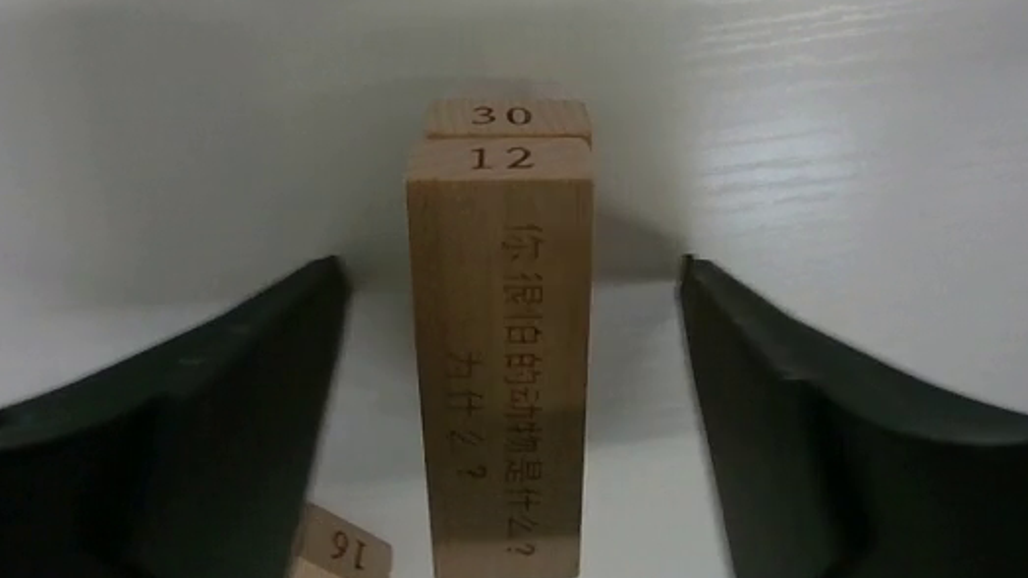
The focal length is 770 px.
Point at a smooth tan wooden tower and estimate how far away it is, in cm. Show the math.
Location: (500, 376)
Opposite edges: (415, 341), (588, 335)
Size in the image = sqrt((588 - 415)**2 + (341 - 335)**2) = 173 px
True size ~ 2.5 cm
Distance from the camera = focal length * true size / size in the image = 770 * 2.5 / 173 = 11.1 cm
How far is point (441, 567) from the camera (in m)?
0.13
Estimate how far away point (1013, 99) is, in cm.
14.2
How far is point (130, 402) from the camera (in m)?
0.08
